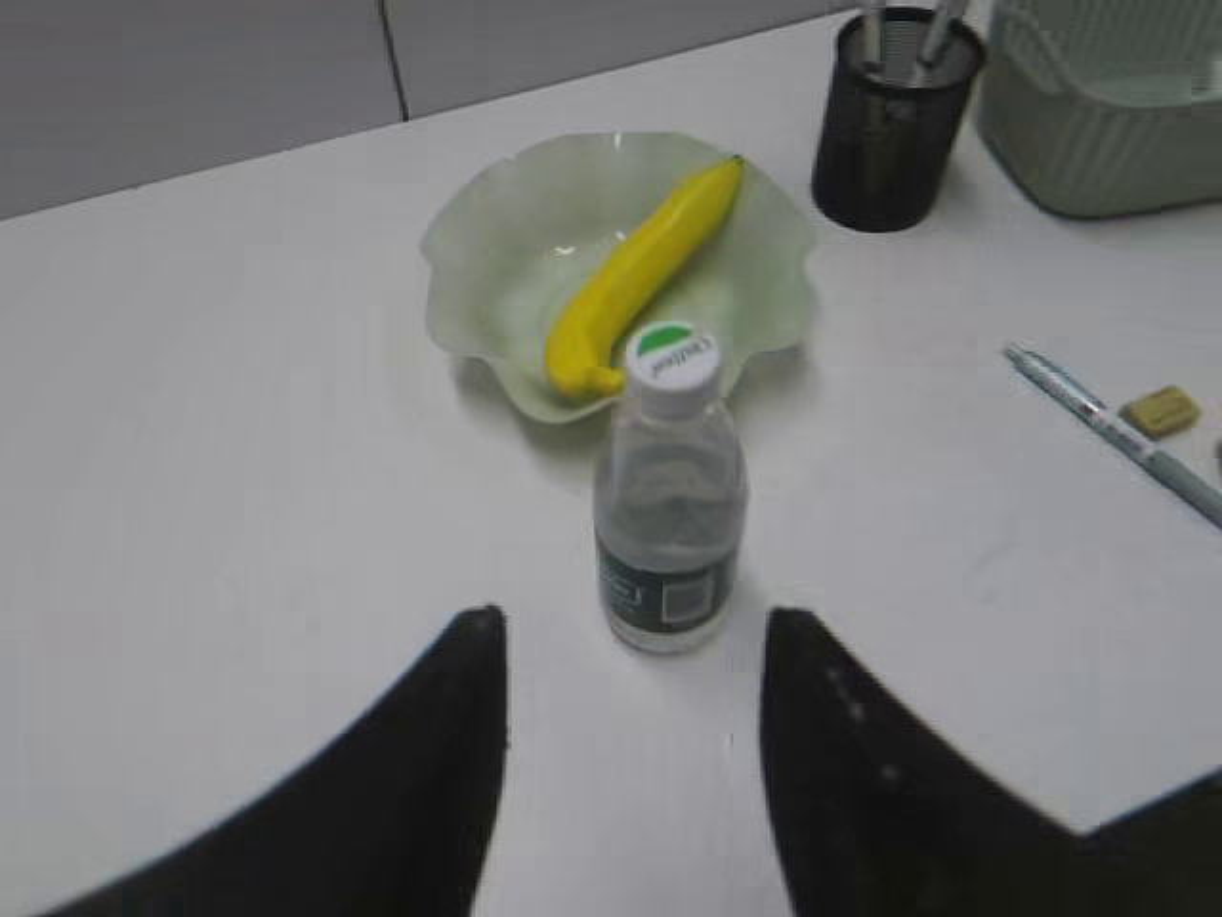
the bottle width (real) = 55 mm
